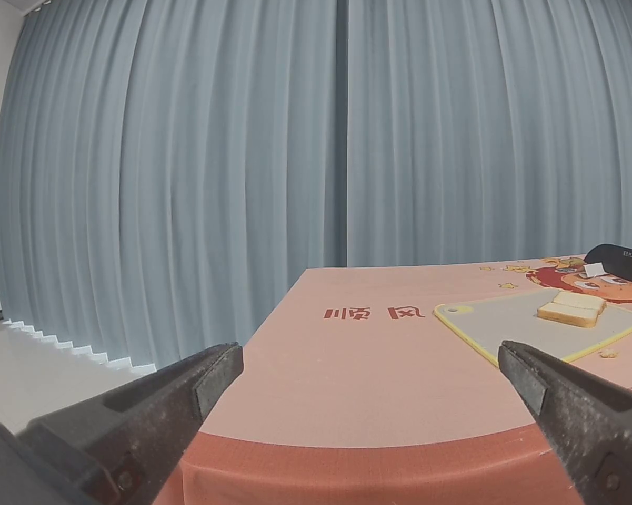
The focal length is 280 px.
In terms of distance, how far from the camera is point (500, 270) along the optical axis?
1.869 feet

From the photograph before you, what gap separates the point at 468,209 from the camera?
111.8 cm

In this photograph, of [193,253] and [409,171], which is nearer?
[409,171]

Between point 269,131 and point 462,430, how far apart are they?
1255mm

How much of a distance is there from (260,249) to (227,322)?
1.400ft

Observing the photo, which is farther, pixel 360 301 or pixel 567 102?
pixel 567 102

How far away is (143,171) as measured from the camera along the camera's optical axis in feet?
4.220

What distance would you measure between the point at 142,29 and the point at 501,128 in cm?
208.5

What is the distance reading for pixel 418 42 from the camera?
1.021 m

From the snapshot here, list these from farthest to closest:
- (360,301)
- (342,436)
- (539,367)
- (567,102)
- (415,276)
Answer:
(567,102) > (415,276) > (360,301) > (342,436) > (539,367)

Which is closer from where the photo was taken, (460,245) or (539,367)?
(539,367)

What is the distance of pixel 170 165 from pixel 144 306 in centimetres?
74.9

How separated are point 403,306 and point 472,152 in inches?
40.24

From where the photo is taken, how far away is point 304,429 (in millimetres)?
183

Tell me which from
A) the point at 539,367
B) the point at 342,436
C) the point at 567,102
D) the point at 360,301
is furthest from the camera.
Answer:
the point at 567,102

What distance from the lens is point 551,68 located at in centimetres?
90.1

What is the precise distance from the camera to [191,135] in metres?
1.235

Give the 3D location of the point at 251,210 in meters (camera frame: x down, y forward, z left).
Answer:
(-0.185, 1.248, 0.298)

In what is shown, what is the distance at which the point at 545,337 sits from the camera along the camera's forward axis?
0.802ft

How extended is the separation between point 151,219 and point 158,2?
132.5cm

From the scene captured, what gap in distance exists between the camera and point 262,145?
3.900 ft

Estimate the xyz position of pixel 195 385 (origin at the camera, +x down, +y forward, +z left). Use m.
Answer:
(0.042, 0.081, 0.038)

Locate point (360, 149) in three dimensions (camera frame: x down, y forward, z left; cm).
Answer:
(-44.1, 111.3, -18.6)
